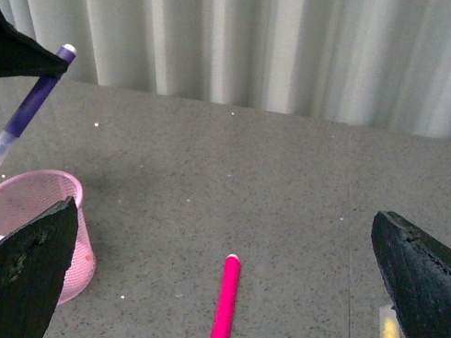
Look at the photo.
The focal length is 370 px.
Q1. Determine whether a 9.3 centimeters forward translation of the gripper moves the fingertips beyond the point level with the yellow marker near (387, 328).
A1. No

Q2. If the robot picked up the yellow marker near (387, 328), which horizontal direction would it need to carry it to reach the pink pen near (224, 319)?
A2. Left

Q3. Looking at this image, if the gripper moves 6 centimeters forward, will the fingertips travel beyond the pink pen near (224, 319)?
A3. No

